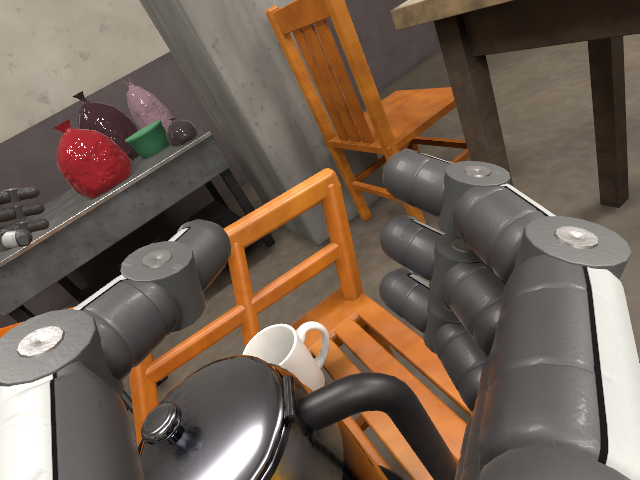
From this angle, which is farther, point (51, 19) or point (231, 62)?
point (51, 19)

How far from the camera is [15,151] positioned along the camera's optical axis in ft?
6.715

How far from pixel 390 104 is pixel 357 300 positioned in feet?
3.409

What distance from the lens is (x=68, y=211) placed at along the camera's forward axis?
1.524 metres

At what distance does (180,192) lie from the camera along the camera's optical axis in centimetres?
155.0

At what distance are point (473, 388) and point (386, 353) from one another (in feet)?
1.478

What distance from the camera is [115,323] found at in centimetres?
9.3

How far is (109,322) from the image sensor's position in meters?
0.093

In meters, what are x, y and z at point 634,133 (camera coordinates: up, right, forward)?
(0.363, 1.073, 1.342)

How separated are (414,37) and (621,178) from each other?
2.438 metres

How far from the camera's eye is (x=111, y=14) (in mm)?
2094

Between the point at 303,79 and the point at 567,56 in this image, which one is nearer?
the point at 303,79

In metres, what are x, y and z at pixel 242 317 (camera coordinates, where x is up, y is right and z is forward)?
(-0.120, -0.120, 0.609)

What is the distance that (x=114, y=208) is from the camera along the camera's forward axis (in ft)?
4.757

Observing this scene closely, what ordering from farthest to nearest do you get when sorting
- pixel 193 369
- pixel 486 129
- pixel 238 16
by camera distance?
pixel 193 369 → pixel 238 16 → pixel 486 129

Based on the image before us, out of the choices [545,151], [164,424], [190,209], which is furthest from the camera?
[190,209]

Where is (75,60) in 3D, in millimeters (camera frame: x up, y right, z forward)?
(945, -1287, 2072)

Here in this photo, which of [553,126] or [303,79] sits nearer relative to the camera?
[303,79]

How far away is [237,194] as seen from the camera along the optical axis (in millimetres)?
1688

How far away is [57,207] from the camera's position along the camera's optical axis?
5.624ft

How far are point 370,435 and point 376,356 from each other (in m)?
0.469

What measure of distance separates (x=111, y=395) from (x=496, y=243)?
0.085 m

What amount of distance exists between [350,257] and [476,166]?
21.04 inches
